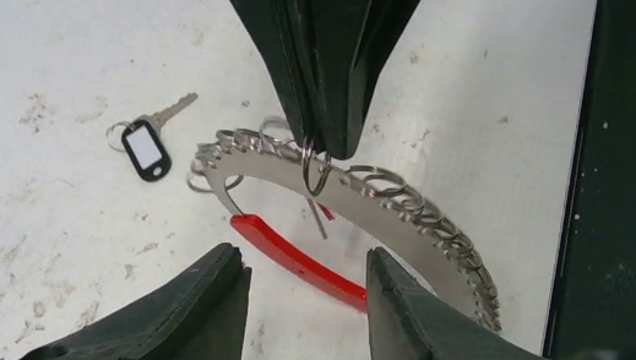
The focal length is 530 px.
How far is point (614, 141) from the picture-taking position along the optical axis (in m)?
0.274

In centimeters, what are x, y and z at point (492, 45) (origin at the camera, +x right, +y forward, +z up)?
(10.6, 32.3, 8.1)

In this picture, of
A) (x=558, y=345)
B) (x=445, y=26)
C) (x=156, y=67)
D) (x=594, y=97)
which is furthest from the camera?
(x=156, y=67)

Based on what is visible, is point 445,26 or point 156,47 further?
point 156,47

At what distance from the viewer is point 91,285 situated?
296 mm

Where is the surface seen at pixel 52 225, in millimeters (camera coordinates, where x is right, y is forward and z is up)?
(-163, 323, -28)

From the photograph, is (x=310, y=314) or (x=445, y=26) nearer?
(x=310, y=314)

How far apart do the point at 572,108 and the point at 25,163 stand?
0.343m

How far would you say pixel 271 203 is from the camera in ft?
0.980

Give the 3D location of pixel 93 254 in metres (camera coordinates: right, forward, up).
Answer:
(-0.130, 0.306, -0.043)

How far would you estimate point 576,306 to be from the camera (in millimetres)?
238

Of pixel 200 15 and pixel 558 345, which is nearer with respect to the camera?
pixel 558 345

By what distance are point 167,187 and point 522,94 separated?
214mm

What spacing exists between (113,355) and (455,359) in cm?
4.6

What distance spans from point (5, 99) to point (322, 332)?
0.991ft

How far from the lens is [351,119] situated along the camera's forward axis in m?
0.152

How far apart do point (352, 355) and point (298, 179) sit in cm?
12.1

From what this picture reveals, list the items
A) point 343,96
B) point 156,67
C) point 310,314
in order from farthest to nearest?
point 156,67, point 310,314, point 343,96

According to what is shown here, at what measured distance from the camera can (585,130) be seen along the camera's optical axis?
0.282 m

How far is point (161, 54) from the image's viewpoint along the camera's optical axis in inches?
14.99

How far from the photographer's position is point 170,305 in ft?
0.314

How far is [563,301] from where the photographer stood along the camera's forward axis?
0.788 ft

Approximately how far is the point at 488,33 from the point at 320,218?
157 mm
